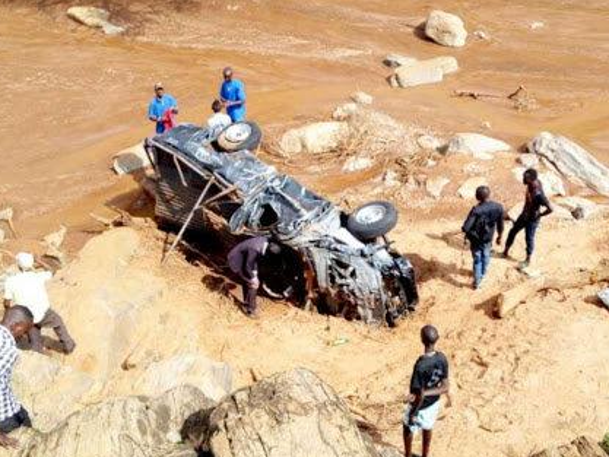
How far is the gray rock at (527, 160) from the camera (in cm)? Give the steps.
Edge pixels: (516, 160), (539, 160)
Physical size ≈ 38.0 cm
Size in the image = 539 - 516 = 23 px
Focal length ≈ 710 px
Depth = focal length · physical size / size in the image = 710 · 38.0 / 23 = 1173.0 cm
